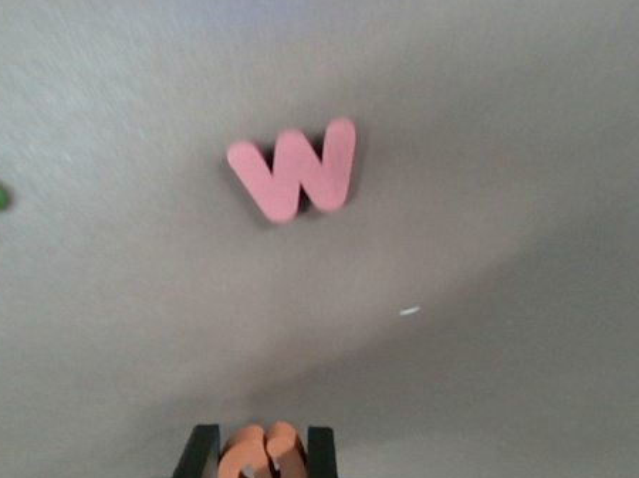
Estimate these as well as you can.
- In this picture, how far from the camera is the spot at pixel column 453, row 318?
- 17.2 cm.
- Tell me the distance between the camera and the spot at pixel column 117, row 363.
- 17.0 cm.
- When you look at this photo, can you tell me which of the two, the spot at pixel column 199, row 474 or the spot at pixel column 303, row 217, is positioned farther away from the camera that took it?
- The spot at pixel column 303, row 217.
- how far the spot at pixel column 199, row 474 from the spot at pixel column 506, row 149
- 12.2 cm.
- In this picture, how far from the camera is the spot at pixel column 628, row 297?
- 17.3 cm.
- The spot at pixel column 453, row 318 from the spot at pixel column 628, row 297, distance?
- 5.5 cm.
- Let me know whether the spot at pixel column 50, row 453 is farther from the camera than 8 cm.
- Yes.
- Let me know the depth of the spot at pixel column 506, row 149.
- 16.3 cm.
